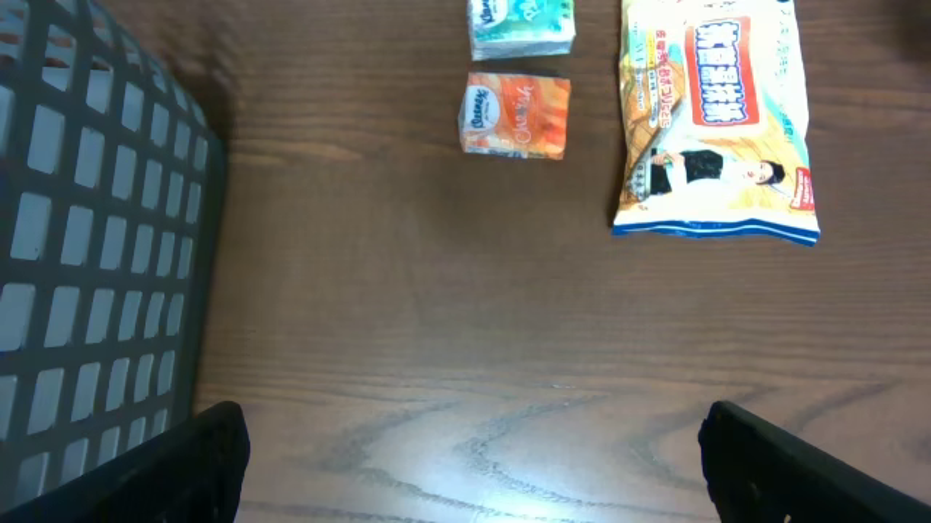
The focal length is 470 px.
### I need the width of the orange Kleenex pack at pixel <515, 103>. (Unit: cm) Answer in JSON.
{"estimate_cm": 7.3}

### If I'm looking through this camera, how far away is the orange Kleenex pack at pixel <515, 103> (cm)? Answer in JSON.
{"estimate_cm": 32.6}

